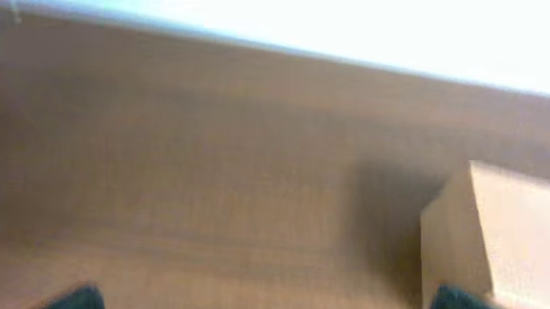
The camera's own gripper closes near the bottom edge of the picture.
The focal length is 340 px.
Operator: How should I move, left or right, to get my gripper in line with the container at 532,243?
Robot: Right
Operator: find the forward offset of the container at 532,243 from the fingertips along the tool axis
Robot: 15.9 centimetres
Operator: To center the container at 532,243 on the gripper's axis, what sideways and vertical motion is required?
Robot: 22.2 centimetres to the right and 9.8 centimetres down
